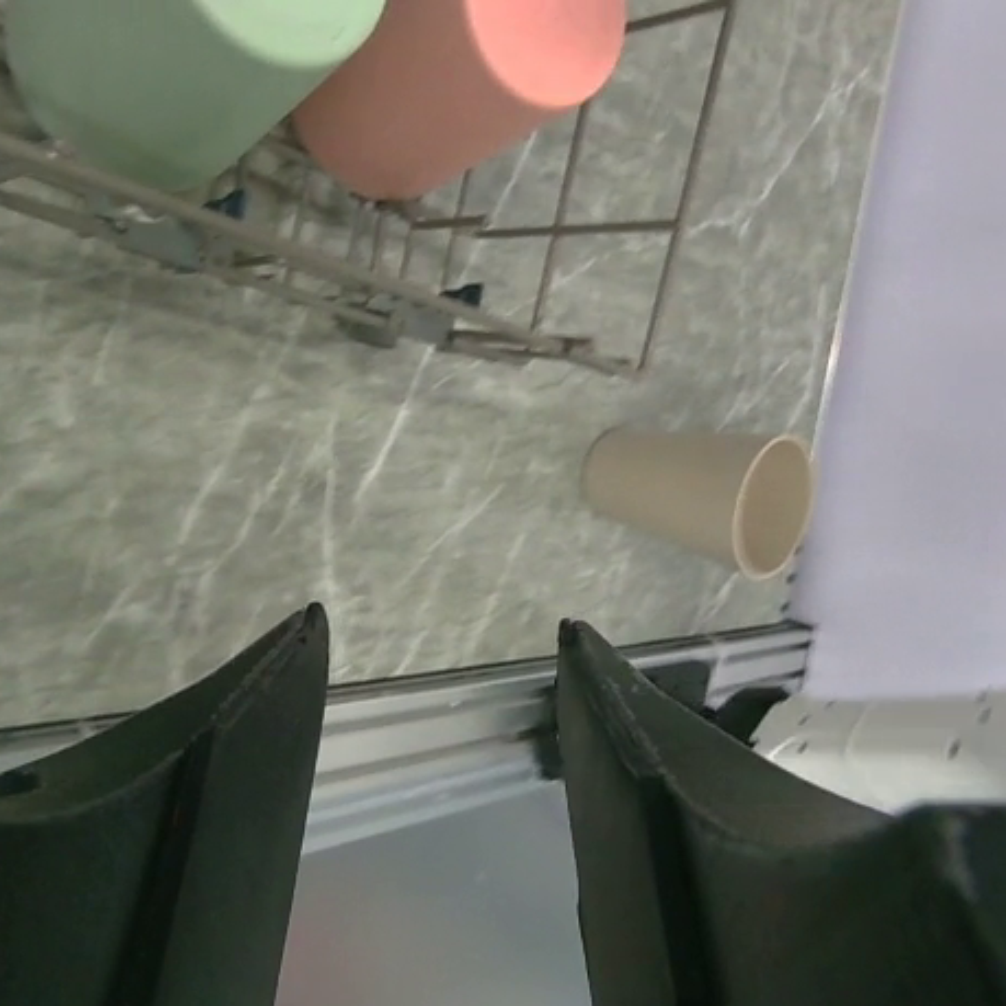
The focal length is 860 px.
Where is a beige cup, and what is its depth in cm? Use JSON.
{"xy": [722, 494], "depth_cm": 48.8}
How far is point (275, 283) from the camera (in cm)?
40.2
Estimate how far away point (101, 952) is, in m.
0.06
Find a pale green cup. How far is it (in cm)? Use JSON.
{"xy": [161, 88], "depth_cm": 23.4}
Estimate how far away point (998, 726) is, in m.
0.40
